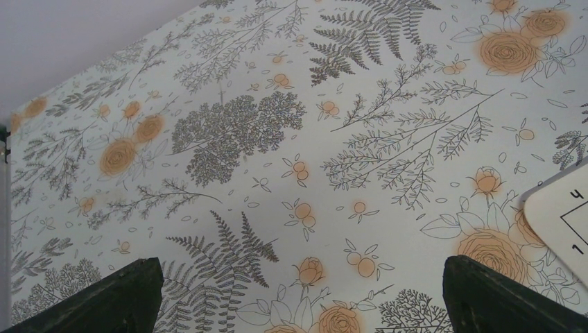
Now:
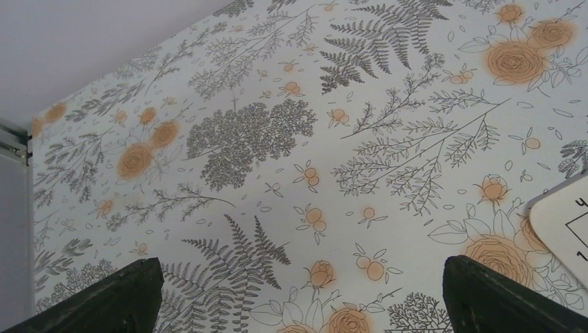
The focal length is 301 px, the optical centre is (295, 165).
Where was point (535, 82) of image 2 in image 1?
[529, 72]
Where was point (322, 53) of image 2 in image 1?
[312, 44]
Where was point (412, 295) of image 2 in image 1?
[404, 291]
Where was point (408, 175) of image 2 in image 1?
[400, 168]
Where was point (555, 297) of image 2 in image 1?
[551, 292]
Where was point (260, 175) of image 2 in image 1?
[247, 169]
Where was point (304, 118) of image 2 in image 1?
[293, 110]
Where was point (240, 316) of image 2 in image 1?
[227, 315]
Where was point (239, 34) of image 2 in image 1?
[227, 25]
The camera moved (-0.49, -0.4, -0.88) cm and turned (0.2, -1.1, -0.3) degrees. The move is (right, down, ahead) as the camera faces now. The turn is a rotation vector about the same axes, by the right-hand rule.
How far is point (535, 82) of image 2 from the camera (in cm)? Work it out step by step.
In image 1: (529, 72)
Lens distortion: small
Without the rotation = (529, 72) rotated by (-0.2, 1.1, 0.3) degrees = (539, 73)
Shift in y = 73 − 82 = -9 px, too small to triangulate
Depth by eye ≈ 23.9 cm
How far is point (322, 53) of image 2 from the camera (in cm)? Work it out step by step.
In image 1: (312, 44)
Lens distortion: small
Without the rotation = (312, 44) rotated by (-0.2, 1.1, 0.3) degrees = (318, 45)
Shift in y = 45 − 53 = -8 px, too small to triangulate
Depth by eye ≈ 30.5 cm
